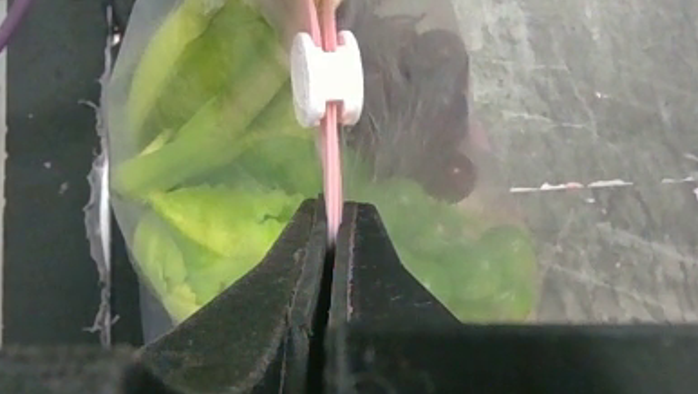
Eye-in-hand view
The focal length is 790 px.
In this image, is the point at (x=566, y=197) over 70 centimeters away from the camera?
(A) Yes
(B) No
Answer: B
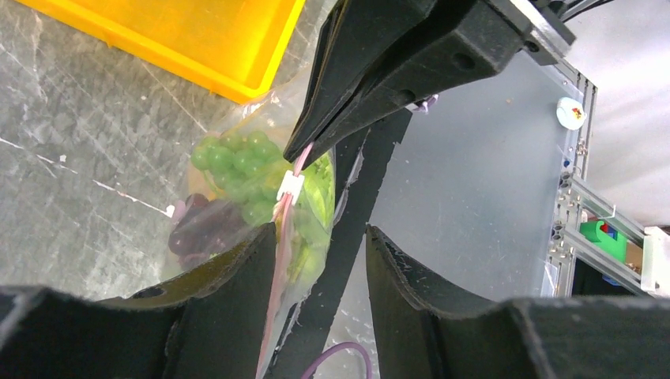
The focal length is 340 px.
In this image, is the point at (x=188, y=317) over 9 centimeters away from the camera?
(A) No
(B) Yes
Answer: A
